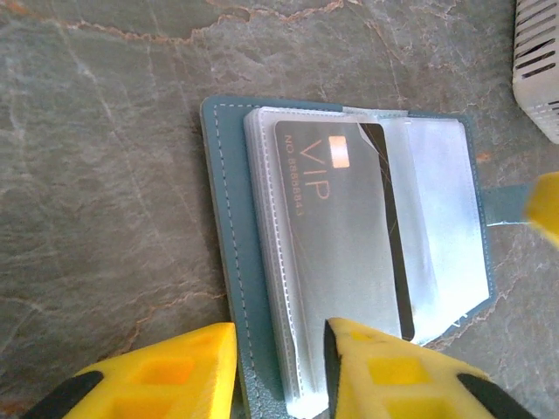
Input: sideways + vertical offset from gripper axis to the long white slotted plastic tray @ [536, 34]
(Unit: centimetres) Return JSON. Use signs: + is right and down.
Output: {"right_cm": 17.5, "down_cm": -7.9}
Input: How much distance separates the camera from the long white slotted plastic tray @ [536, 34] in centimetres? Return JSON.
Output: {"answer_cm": 23.4}
